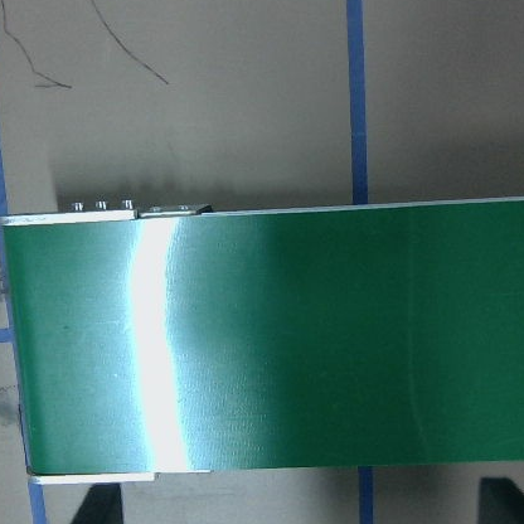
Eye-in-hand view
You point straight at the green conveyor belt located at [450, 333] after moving 0.101 m to the right and 0.012 m up.
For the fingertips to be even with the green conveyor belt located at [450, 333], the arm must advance 0.173 m.
